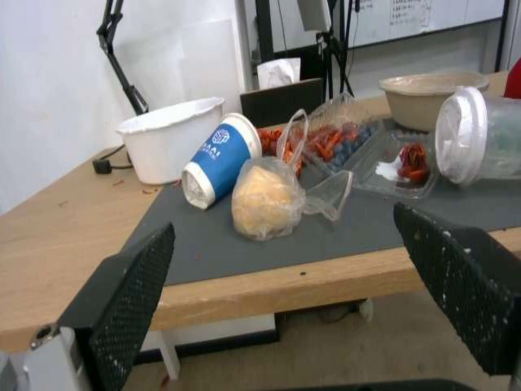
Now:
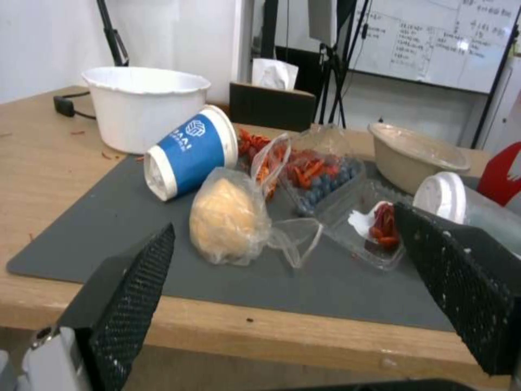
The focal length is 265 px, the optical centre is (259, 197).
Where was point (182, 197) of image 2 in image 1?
[220, 201]
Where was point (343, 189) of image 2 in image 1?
[365, 147]
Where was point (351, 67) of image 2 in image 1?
[350, 44]
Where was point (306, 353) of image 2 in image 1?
[359, 285]
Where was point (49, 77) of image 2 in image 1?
[83, 149]
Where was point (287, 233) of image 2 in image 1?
[321, 197]
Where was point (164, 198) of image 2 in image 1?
[204, 206]
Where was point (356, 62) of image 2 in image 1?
[354, 38]
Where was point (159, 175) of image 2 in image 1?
[197, 186]
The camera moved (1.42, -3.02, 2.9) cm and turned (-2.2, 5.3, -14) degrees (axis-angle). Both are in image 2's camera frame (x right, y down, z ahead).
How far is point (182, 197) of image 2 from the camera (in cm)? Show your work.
Match in image 1: (220, 201)
Lens distortion: small
Without the rotation = (220, 201) rotated by (2.2, -5.3, 14) degrees = (196, 178)
Shift in y = 178 - 197 = -19 px
Pixels from centre = 178 - 197 = -19 px
Depth = (focal length · move down - pixels from centre · move ahead) / shift = (265 · (-3.02) - (-19) · 2.9) / (-19) = (-800.3 - (-55.1)) / (-19) = -745.2 / (-19) = 39.2 cm
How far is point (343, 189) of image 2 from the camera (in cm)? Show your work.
Match in image 1: (365, 147)
Lens distortion: small, but non-square pixels can throw off triangulation
Depth by eye ≈ 42.0 cm
